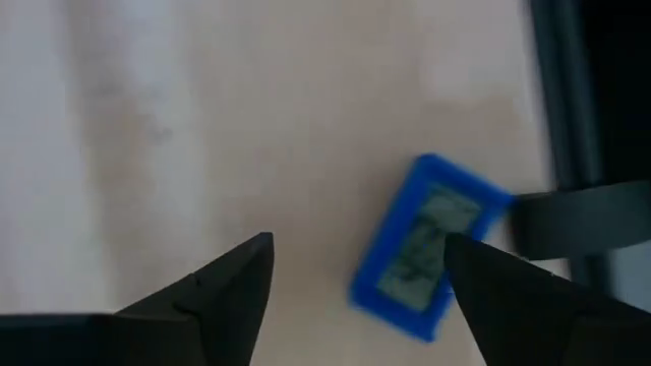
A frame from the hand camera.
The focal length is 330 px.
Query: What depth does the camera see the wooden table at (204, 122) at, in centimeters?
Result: Around 13.0 cm.
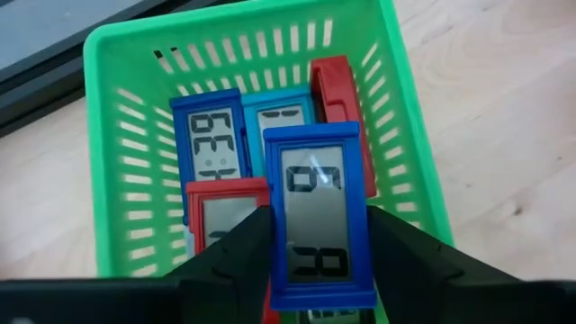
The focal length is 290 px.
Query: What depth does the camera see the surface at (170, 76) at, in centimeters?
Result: Around 12.8 cm.
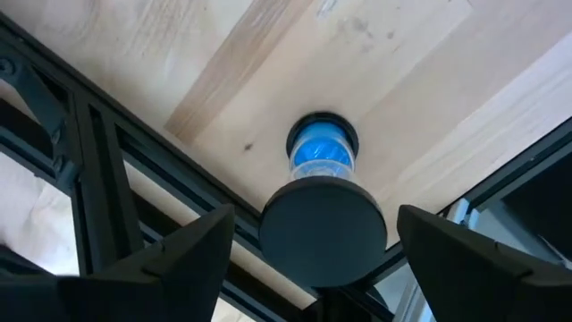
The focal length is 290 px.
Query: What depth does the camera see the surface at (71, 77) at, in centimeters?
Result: Around 18.2 cm.
